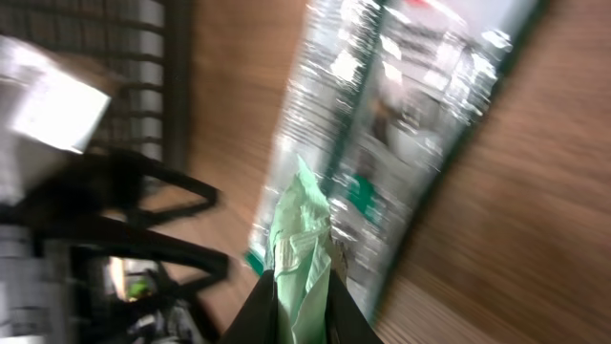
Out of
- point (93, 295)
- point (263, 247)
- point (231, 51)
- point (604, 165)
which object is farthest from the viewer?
point (231, 51)

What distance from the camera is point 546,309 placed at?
13.2 cm

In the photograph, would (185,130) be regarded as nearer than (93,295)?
No

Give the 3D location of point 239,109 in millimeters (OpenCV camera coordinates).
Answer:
(-67, -65, 327)

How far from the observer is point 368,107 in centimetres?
18.2

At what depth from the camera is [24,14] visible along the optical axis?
0.30m

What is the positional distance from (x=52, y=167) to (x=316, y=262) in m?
0.15

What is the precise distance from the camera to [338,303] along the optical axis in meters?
0.07

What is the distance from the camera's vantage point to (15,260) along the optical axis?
0.413 ft

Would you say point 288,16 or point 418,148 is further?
point 288,16

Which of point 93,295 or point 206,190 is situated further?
point 206,190

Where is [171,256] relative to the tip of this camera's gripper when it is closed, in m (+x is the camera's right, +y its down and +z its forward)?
(-0.062, 0.006, 0.053)

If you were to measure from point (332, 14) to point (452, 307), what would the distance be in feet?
0.61

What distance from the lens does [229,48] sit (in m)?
0.33

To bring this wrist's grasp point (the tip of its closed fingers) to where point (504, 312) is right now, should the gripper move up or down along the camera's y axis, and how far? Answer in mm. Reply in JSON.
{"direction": "down", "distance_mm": 32}

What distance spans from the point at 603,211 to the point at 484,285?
0.06 metres

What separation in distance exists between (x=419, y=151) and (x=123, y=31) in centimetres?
37.3

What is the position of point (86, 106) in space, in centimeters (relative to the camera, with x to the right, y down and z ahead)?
(-10.4, -3.1, 14.7)

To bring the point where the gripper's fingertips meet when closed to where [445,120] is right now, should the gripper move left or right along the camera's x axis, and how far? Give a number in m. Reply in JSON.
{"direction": "right", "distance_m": 0.068}

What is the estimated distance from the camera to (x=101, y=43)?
1.149ft

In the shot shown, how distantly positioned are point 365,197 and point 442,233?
0.05m

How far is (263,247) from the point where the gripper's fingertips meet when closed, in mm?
187

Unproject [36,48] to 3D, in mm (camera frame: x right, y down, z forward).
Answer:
(-117, -54, 135)

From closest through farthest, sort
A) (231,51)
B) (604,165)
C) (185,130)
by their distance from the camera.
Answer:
(604,165) < (231,51) < (185,130)

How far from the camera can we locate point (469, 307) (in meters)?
0.16

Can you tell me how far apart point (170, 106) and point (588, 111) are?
43.6cm

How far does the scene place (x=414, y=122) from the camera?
153 millimetres
